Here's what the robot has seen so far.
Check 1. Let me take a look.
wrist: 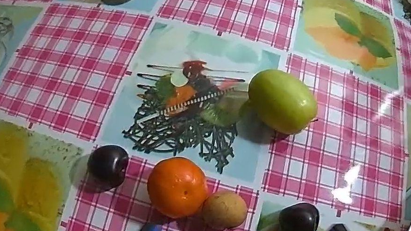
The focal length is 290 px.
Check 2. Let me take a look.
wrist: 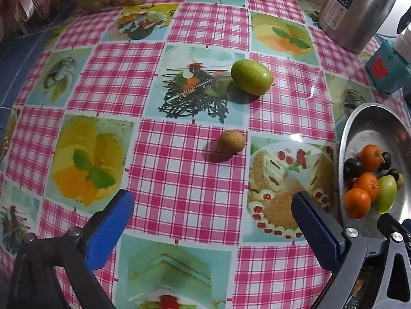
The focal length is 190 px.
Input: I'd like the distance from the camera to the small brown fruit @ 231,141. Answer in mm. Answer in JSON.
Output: {"result_mm": 178}
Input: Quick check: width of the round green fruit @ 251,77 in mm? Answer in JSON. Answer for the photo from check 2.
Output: {"result_mm": 49}
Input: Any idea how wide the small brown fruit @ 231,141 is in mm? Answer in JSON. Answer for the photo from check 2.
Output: {"result_mm": 27}
